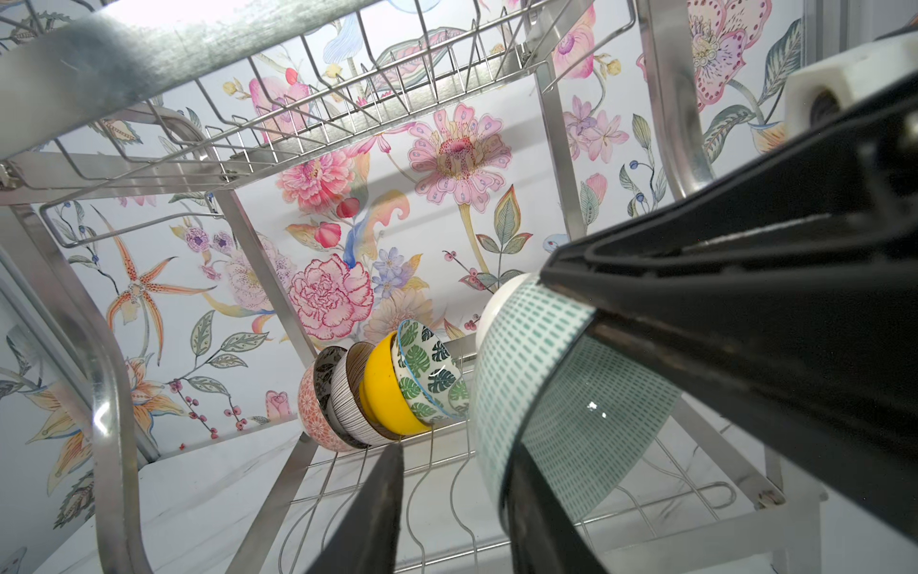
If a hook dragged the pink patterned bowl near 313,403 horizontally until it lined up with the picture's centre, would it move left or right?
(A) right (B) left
(A)
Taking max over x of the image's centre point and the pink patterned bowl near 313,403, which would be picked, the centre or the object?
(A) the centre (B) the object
(A)
